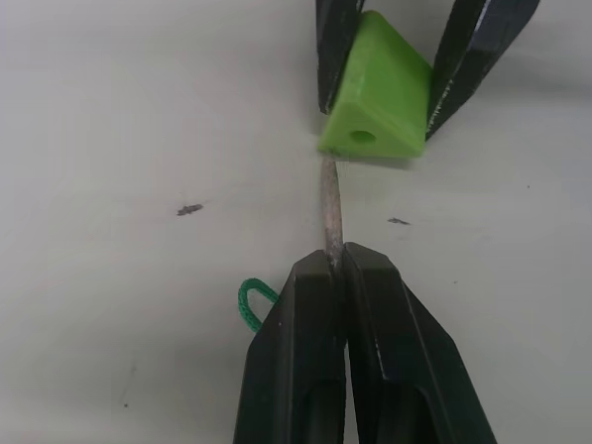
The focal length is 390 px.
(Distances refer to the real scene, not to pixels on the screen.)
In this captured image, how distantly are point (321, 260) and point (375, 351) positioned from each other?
0.102 ft

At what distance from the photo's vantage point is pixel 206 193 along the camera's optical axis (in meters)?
0.117

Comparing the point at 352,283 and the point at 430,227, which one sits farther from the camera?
the point at 430,227

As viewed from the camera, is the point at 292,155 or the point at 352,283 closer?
the point at 352,283

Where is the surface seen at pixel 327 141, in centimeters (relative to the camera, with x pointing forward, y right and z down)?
(11.5, 0.9, -2.4)

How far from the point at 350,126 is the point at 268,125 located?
3.0 cm

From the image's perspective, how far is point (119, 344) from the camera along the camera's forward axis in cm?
10.1

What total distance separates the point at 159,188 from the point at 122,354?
1.88 inches

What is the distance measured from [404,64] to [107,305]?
0.341 feet

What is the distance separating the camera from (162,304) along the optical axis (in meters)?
0.105

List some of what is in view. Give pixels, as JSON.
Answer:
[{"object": "green cord", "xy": [243, 302]}]

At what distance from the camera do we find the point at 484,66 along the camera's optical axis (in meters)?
0.097

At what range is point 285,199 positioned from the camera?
11.3 centimetres

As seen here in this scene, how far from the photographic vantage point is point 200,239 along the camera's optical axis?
11.1 cm

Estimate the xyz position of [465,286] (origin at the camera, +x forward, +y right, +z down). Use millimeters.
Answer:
(104, 46, 18)

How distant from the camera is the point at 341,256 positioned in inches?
3.98

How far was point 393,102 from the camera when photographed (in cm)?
10.3
